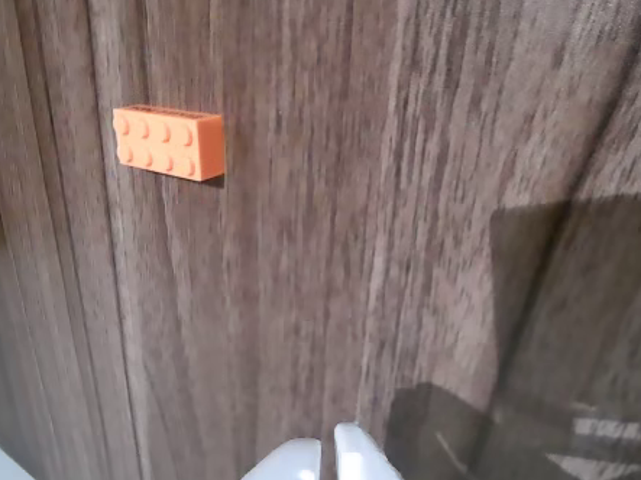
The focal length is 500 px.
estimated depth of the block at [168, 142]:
14.3 centimetres
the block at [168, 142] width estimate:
1.8 centimetres
